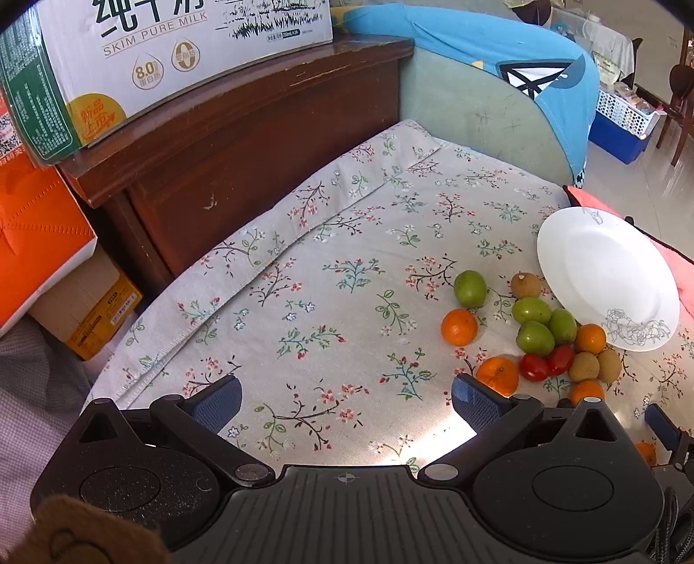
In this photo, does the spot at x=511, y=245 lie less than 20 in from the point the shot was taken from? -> Yes.
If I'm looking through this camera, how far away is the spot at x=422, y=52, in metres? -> 0.397 m.
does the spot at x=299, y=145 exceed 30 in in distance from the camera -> No.
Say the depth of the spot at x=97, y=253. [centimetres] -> 29.1 cm.
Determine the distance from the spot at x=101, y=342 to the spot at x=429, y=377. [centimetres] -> 41.8 cm.
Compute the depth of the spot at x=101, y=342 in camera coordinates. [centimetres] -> 35.0 cm.
